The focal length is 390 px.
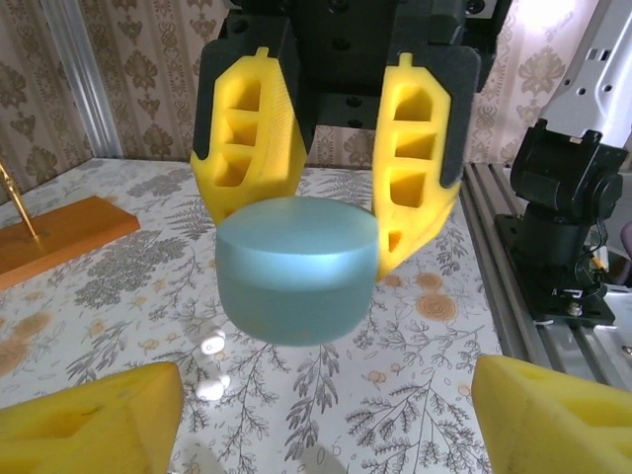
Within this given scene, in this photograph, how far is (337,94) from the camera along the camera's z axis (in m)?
0.156

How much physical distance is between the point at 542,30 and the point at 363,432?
0.628 meters

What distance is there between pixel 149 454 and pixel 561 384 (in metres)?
0.082

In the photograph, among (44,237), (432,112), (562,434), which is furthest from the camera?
(44,237)

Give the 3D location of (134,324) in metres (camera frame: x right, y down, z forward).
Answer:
(-0.178, 0.084, 0.368)

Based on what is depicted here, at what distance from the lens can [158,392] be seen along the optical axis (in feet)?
0.267

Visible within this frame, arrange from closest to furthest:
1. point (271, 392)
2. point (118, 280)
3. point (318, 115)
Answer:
point (318, 115)
point (271, 392)
point (118, 280)

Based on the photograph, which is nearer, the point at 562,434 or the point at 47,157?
the point at 562,434

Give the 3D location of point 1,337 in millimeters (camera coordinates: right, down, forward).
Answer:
(-298, 93, 357)

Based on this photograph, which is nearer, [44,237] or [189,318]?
[189,318]

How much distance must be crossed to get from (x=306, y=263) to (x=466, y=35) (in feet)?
0.362

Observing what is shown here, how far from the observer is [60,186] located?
0.662 metres

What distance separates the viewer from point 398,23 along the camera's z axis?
10.9 centimetres

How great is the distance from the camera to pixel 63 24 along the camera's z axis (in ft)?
2.241

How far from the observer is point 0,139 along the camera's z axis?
23.99 inches

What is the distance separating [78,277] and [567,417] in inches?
19.13

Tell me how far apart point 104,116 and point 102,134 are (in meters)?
0.039

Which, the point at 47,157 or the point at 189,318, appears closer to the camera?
the point at 189,318

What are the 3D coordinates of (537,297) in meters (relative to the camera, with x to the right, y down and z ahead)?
(0.213, 0.059, 0.372)

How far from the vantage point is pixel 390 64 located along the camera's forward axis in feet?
0.358

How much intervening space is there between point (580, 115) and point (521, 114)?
347mm

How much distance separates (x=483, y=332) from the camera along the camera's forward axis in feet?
1.144

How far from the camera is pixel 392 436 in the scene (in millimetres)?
267
